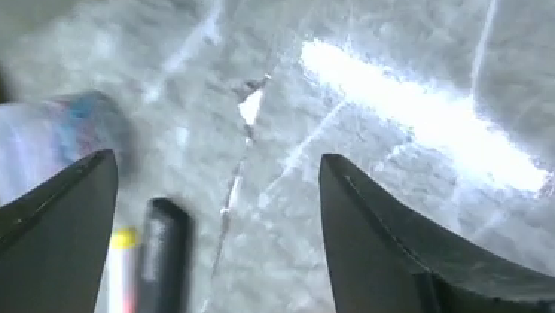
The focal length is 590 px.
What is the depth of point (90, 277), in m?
0.125
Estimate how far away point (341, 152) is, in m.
0.210
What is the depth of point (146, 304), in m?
0.291
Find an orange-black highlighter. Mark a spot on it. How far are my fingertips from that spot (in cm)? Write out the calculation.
Where the fingertips would meet: pixel (215, 164), depth: about 14.9 cm
Orange-black highlighter: pixel (162, 254), depth: about 27.9 cm
Ahead = object depth - fingertip depth = 27.9 - 14.9 = 13.0 cm
Right of the fingertips: about -3.0 cm
Down from the fingertips: about 5.9 cm
Total distance = sqrt(ahead^2 + right^2 + down^2) = sqrt(13.0^2 + (-3.0)^2 + 5.9^2) = 14.6 cm
